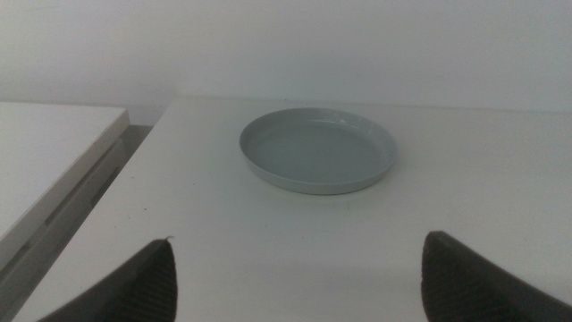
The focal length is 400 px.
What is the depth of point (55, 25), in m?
0.575
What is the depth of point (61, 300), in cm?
29.3
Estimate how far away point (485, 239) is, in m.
0.361
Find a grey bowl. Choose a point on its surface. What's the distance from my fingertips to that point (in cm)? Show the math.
Where the fingertips would meet: pixel (303, 260), depth ≈ 11.9 cm
Grey bowl: pixel (320, 151), depth ≈ 48.3 cm
Ahead = object depth − fingertip depth = 48.3 − 11.9 = 36.4 cm
Right of the fingertips ≈ 3.2 cm
Down from the fingertips ≈ -4.2 cm
Distance = √(ahead² + right² + down²) = √(36.4² + 3.2² + (-4.2)²) = 36.8 cm
